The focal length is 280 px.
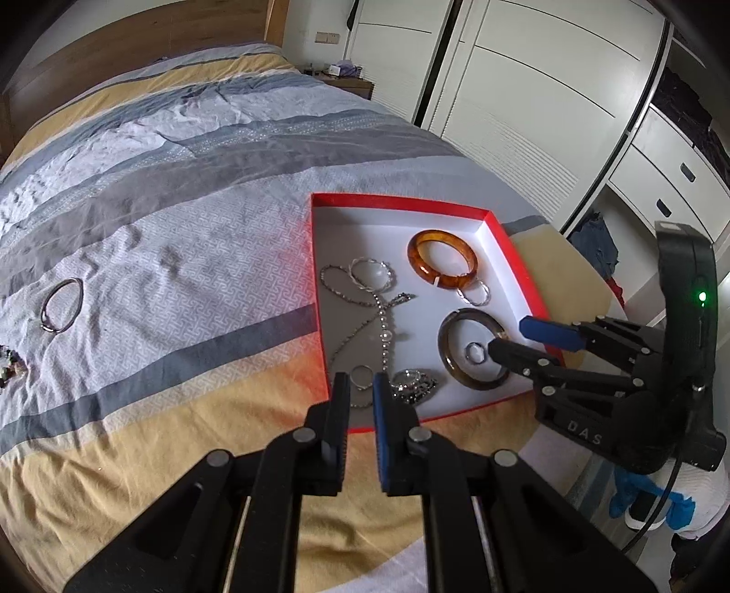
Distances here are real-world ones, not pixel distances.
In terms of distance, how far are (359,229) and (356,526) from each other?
10.19 inches

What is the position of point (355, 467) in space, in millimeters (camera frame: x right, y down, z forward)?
(-4, 102, 158)

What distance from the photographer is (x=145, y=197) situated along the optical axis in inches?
10.06

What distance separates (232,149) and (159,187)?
13.1 cm

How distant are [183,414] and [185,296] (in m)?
0.097

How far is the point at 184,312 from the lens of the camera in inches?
7.47

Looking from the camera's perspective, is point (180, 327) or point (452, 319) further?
point (452, 319)

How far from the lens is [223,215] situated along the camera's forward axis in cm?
25.3

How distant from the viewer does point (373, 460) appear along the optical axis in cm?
16.3

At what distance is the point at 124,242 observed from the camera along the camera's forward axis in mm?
213

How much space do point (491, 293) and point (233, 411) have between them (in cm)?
25.9

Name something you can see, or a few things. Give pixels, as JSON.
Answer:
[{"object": "silver bangle", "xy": [62, 304]}, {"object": "dark bead bracelet", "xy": [7, 369]}]

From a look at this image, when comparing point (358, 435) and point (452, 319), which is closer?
point (358, 435)

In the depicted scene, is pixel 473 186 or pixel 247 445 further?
pixel 473 186

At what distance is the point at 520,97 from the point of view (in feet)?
2.432

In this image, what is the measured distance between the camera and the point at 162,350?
6.63 inches

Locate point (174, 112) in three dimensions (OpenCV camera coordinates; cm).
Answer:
(-46.9, -48.8, 45.6)

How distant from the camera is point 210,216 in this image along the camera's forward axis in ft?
0.818
